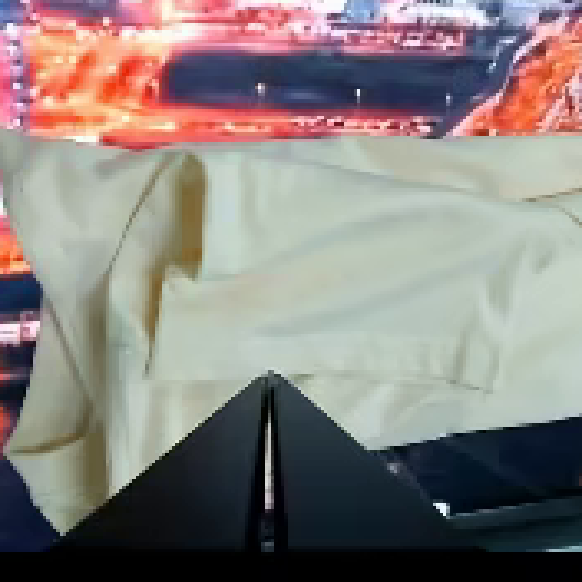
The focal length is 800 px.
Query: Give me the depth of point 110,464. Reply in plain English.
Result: Looks like 35.5 cm.
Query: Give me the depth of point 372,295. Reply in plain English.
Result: Looks like 37.1 cm.
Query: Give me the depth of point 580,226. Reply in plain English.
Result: Looks like 39.5 cm.
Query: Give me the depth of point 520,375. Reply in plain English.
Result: Looks like 42.7 cm.
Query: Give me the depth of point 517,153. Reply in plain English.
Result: Looks like 39.2 cm.
